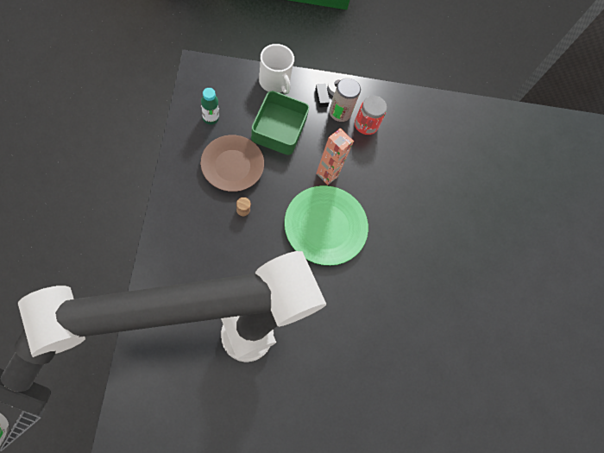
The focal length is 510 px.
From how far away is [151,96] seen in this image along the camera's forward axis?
2474mm

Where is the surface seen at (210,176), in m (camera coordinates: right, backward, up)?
(-0.238, -1.326, 0.131)

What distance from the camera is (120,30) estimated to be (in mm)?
2584

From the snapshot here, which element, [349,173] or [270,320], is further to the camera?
[349,173]

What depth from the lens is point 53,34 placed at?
252.7cm

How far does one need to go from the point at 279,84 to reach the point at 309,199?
34.7 centimetres

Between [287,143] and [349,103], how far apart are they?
0.659ft

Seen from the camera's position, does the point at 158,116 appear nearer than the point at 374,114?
No

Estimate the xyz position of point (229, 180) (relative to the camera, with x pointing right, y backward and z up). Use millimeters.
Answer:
(-193, -1340, 121)

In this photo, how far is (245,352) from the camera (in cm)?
107.3

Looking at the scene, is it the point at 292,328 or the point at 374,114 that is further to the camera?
the point at 374,114

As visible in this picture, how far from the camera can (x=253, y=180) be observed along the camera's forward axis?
52.51 inches

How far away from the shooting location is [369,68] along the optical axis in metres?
2.699

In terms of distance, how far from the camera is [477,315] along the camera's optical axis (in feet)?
4.279

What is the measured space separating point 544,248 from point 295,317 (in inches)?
33.87

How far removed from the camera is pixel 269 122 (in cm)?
141.9

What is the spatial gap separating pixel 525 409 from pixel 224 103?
3.609ft
